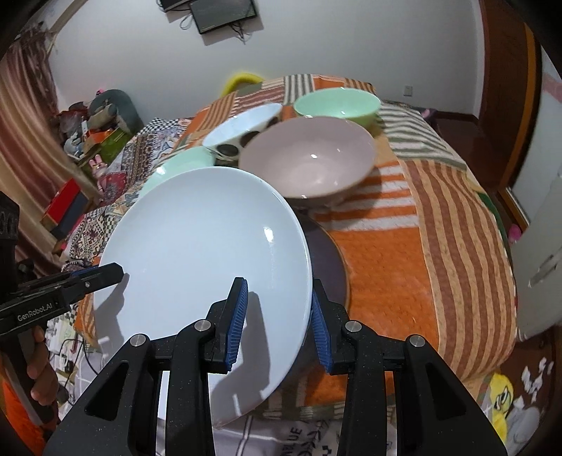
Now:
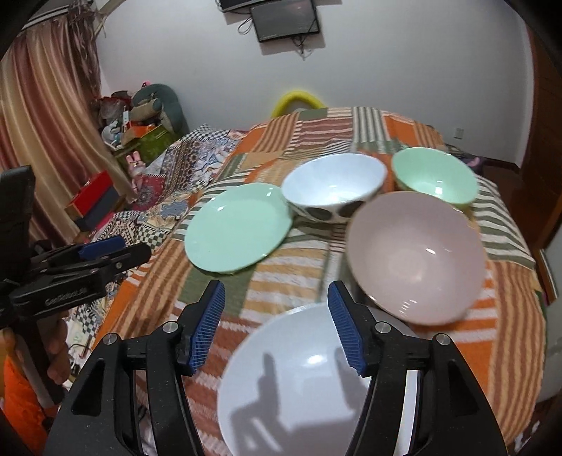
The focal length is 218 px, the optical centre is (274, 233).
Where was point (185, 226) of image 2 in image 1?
[138, 195]
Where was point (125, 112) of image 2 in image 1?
[84, 122]
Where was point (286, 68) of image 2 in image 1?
[228, 54]
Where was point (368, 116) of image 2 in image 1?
[299, 81]
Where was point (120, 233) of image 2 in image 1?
[92, 229]
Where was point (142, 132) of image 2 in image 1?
[101, 138]
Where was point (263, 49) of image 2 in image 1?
[205, 41]
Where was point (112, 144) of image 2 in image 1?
[75, 155]
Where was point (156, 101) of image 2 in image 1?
[111, 107]
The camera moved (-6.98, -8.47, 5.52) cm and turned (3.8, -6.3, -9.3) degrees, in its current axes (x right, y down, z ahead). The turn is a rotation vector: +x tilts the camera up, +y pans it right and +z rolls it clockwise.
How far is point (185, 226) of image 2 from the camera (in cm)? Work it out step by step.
In image 1: (138, 195)
Lens distortion: too large to triangulate
Depth ≈ 38.2 cm
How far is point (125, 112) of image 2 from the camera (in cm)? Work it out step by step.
In image 1: (84, 122)
Lens distortion: too large to triangulate
Depth ≈ 123.3 cm
